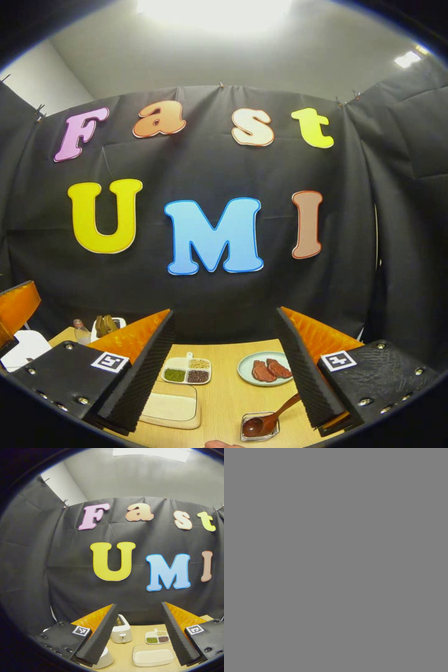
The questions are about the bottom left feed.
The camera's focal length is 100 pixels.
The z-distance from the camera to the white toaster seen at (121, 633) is 43 cm.
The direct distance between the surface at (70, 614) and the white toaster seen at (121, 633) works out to 45 cm.
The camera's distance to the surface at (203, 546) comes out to 49 cm.
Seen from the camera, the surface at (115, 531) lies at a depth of 64 cm.
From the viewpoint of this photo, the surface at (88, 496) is 155 cm away.
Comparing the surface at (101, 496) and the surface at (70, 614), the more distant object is the surface at (101, 496).
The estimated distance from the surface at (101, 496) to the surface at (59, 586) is 183 cm.
